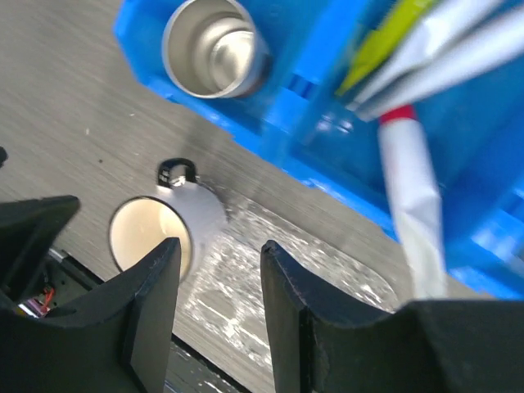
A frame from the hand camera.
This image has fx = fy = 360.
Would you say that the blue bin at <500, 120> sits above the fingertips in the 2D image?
Yes.
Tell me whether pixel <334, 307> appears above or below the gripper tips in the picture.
Pixel <334, 307> appears below the gripper tips in the picture.
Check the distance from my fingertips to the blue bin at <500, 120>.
It measures 27.9 cm.
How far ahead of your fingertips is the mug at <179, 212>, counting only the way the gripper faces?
The mug at <179, 212>: 10.5 cm.
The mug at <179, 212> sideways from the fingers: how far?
Something like 3.5 cm to the left.
